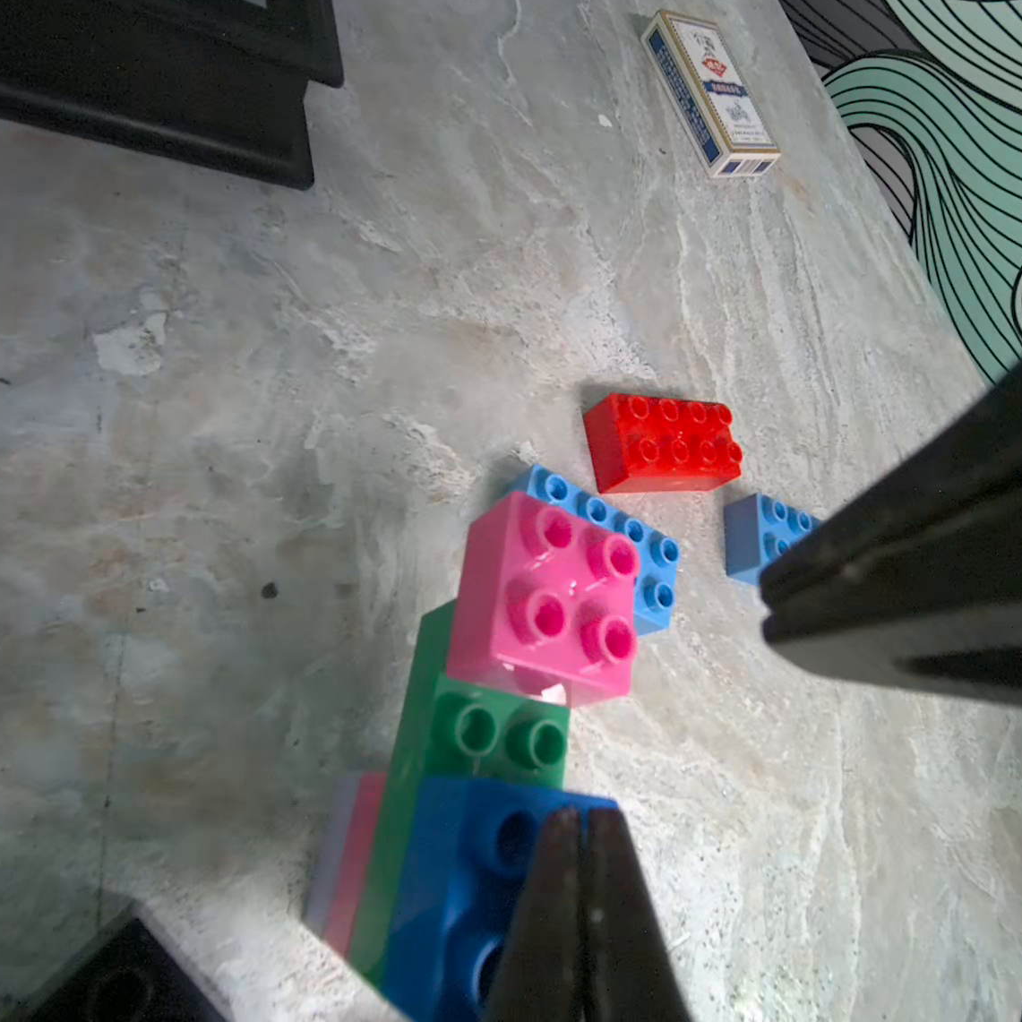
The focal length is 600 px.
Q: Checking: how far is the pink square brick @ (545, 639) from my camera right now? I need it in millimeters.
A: I'd estimate 102 mm.
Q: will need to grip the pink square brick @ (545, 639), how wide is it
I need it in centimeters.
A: 3.2 cm or so.
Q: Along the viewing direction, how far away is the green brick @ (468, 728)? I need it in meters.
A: Looks like 0.105 m.
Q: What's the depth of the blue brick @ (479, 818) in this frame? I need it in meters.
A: Looks like 0.093 m.
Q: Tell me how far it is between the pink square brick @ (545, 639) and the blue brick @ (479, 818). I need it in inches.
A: Roughly 1.1 in.
